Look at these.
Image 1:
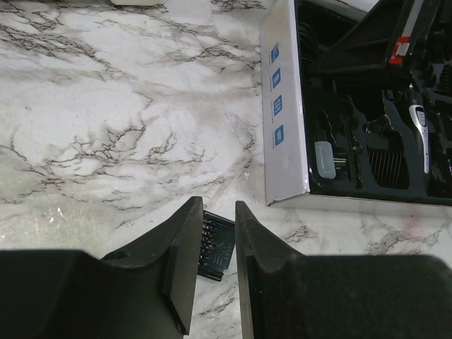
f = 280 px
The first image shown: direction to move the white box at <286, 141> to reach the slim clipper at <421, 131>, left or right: right
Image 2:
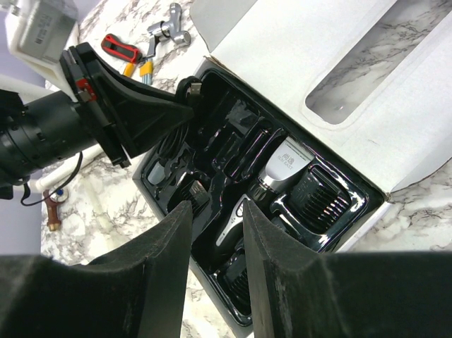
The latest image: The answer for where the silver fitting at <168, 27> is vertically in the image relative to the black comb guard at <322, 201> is up.
